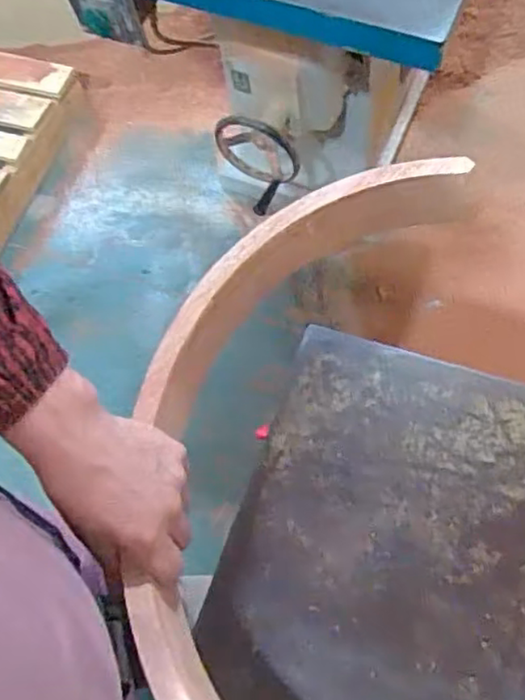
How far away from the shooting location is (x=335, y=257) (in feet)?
5.070

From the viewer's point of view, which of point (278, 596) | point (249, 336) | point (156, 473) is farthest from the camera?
point (249, 336)

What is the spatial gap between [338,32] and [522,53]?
125.6 cm

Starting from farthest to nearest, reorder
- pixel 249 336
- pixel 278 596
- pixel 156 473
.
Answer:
pixel 249 336 → pixel 278 596 → pixel 156 473

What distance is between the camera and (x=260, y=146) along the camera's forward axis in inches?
45.27

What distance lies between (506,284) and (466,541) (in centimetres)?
110.4

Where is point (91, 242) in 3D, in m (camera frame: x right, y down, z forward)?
(-0.400, -0.269, 1.629)

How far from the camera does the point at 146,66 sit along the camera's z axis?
173.7 cm

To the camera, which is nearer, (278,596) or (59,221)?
(278,596)

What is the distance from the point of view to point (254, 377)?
150.2cm

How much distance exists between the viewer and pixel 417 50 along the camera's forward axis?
2.607 feet

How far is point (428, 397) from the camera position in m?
0.588

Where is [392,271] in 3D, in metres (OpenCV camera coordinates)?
(0.334, -0.200, 1.585)

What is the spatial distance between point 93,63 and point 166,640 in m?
1.664

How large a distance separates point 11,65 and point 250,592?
1537 mm

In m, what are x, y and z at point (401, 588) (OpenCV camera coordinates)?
(0.117, 0.192, 0.531)

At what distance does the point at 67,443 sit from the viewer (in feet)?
1.482

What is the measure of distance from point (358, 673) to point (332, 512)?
12.0 centimetres

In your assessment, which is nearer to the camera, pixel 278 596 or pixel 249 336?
pixel 278 596

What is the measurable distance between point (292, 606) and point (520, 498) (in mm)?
212

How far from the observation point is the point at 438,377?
59.2cm

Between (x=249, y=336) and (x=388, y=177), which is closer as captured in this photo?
(x=388, y=177)

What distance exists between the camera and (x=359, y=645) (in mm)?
520
